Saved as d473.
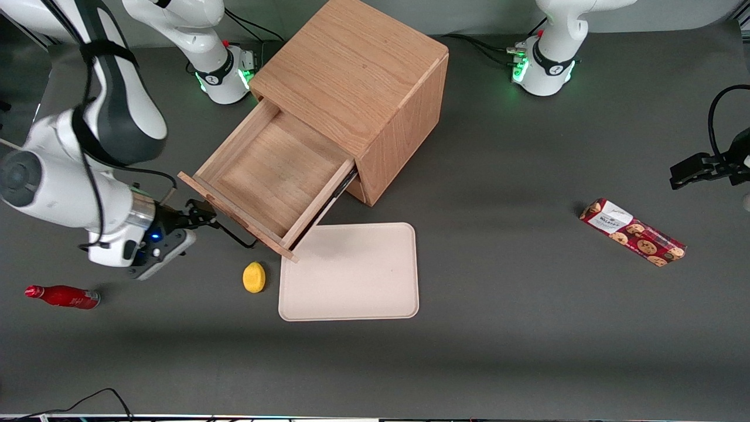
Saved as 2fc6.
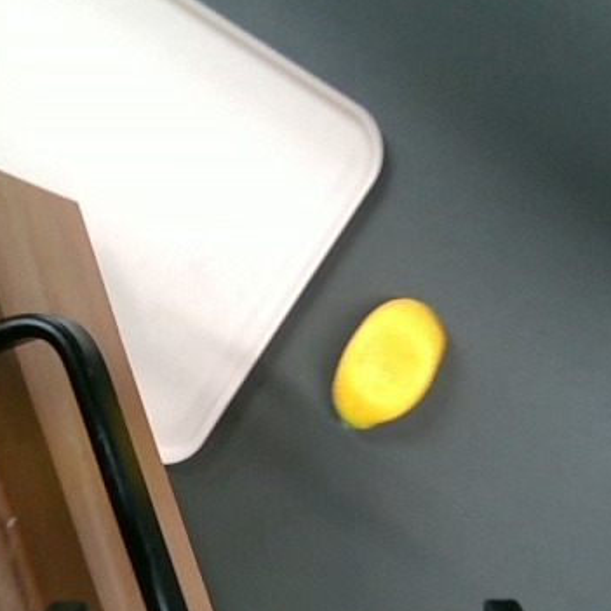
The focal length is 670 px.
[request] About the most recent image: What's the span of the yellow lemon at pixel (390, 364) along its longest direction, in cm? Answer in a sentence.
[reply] It comes to about 9 centimetres.
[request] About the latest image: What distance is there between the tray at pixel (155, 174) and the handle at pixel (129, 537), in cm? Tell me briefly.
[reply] approx 34 centimetres
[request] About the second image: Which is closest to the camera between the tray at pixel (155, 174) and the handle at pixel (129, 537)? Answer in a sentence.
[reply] The handle is closer to the camera.
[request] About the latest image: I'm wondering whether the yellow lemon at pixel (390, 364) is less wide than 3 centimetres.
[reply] no
